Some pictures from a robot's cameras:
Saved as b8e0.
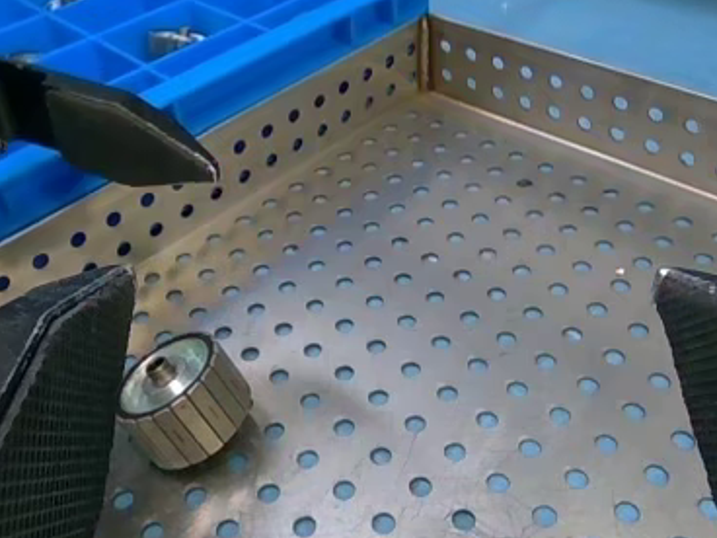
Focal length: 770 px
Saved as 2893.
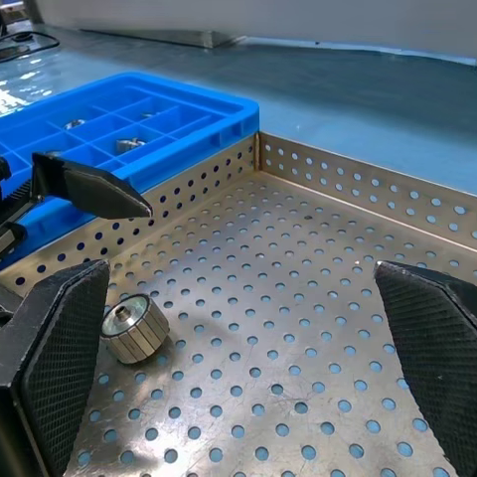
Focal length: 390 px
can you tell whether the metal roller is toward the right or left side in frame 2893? Left
